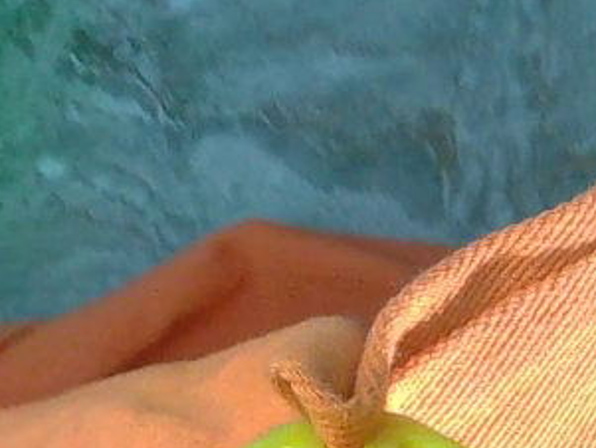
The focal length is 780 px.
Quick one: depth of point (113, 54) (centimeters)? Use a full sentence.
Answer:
Point (113, 54) sits 49.6 centimeters from the camera.
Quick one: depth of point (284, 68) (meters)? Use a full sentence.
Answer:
Point (284, 68) is at a depth of 0.403 meters.
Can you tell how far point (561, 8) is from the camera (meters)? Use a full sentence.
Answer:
Point (561, 8) has a depth from the camera of 0.309 meters.
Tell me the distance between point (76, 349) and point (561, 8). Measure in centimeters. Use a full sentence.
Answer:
The real-world distance between point (76, 349) and point (561, 8) is approximately 29.4 centimeters.
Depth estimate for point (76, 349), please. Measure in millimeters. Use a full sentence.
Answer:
From where the picture was taken, point (76, 349) is about 417 millimeters away.
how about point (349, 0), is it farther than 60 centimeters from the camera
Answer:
nope
